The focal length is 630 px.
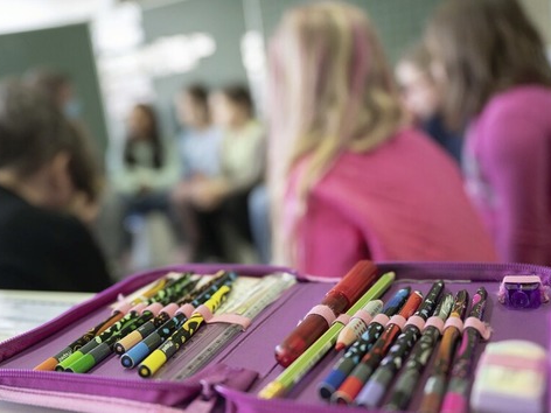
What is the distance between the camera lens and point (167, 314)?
0.57 m

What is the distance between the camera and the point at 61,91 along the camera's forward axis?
277 centimetres

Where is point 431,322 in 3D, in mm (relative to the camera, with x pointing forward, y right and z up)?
(477, 118, -88)

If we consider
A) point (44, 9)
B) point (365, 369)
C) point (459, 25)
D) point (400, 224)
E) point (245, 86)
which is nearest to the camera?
point (365, 369)

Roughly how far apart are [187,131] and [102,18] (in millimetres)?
1026

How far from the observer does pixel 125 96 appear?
4.07 m

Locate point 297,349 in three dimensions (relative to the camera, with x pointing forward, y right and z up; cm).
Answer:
(46, 2, -11)

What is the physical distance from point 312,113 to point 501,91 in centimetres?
43

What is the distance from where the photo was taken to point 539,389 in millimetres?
331

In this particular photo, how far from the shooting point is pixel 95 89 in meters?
3.07

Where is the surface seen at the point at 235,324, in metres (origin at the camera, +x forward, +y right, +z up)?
(0.54, -0.04, -0.10)

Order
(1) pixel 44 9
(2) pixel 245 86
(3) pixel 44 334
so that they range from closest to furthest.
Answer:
(3) pixel 44 334 < (2) pixel 245 86 < (1) pixel 44 9

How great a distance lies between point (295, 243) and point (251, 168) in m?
2.18

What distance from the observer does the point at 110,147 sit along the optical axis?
3376 mm

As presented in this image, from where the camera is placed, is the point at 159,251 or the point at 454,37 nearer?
the point at 454,37

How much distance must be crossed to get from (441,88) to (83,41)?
6.66 ft

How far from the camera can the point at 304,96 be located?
3.85ft

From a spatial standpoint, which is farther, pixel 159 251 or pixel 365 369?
pixel 159 251

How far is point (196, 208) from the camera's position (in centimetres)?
339

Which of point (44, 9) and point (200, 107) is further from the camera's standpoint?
point (44, 9)

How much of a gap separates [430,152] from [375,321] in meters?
0.77

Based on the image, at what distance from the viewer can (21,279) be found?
1101 millimetres

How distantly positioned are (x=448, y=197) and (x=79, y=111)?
2.32 m
